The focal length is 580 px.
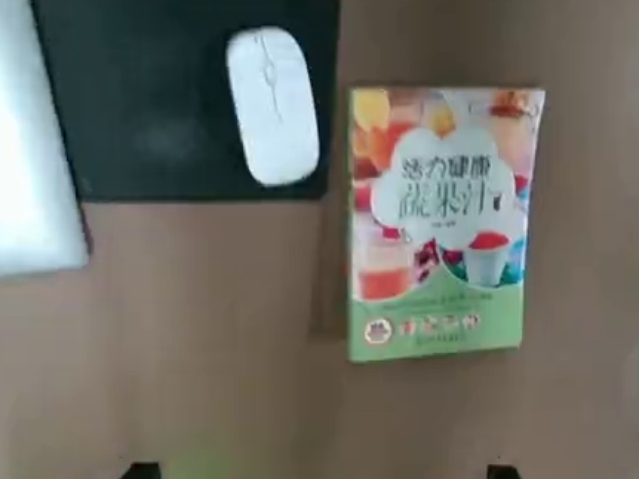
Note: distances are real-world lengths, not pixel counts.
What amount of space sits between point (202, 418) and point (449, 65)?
388 millimetres

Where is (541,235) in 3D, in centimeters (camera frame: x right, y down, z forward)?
(22.5, -0.5, 57.1)

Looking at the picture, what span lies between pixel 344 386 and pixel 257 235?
18.8cm

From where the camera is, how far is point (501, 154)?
508 mm

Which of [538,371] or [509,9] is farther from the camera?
[538,371]

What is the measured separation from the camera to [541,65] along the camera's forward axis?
50.6 cm

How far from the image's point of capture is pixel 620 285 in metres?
0.62

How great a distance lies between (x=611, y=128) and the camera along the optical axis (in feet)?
1.80

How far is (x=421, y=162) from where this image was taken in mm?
493

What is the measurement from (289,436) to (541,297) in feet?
1.00

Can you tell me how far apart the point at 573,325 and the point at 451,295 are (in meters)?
0.19

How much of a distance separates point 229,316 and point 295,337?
0.221 feet

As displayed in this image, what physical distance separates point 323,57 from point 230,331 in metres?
0.25

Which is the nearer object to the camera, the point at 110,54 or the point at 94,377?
the point at 110,54

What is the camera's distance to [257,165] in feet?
1.48

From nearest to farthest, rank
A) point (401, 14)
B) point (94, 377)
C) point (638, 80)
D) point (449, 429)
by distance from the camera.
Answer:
point (401, 14), point (94, 377), point (638, 80), point (449, 429)

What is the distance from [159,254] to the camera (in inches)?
18.80

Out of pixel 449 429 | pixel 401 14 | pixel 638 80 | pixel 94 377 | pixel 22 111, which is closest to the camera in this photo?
pixel 22 111

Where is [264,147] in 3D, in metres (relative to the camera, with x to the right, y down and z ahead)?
(-0.041, -0.069, 0.446)

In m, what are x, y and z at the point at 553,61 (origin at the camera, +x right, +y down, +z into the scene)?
(0.207, -0.157, 0.507)

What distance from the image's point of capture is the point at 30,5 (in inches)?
15.59

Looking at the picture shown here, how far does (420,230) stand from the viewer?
50.9 centimetres

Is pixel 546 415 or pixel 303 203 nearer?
pixel 303 203
